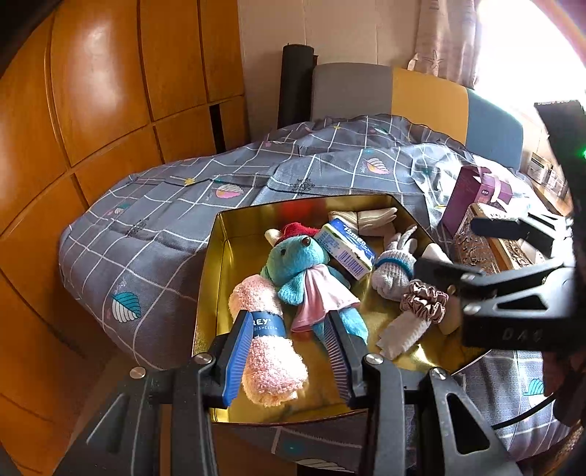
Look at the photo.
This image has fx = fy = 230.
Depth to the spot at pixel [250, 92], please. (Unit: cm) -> It's 116.5 centimetres away.
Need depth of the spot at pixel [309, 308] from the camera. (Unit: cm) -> 21.2 centimetres.
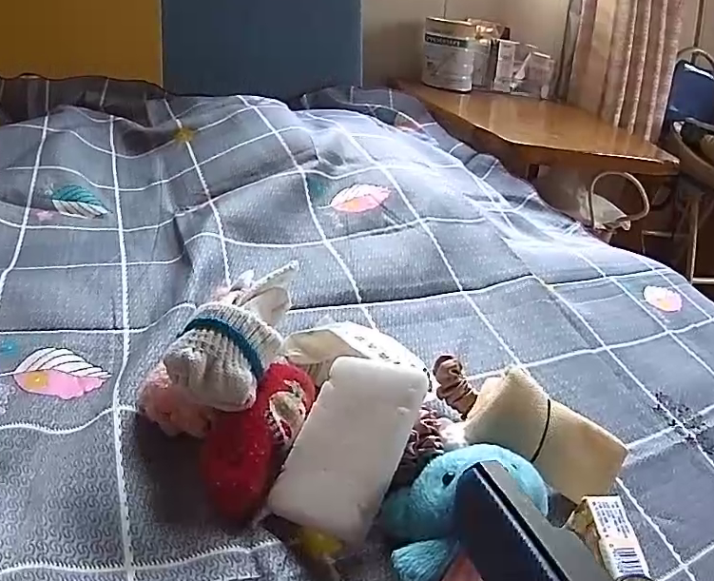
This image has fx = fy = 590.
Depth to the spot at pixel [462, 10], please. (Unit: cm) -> It's 140.3 centimetres away.
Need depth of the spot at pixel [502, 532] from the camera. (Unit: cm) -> 9.8 centimetres.
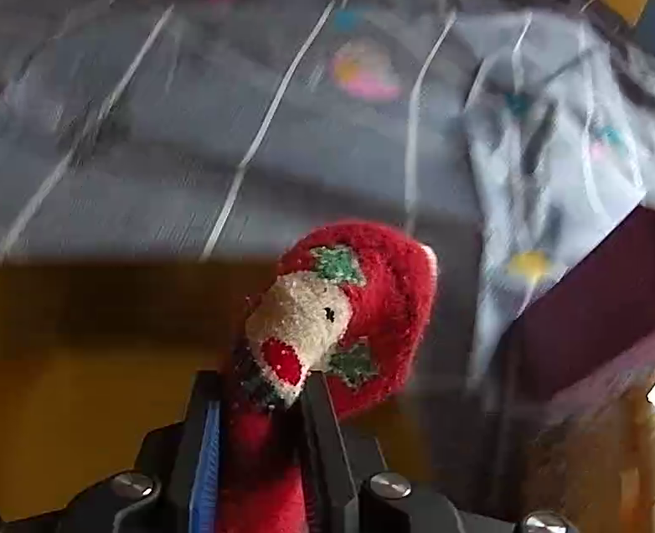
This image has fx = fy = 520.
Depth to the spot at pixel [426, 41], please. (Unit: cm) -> It's 42.6 centimetres away.
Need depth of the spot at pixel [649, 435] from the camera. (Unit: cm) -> 16.4 centimetres.
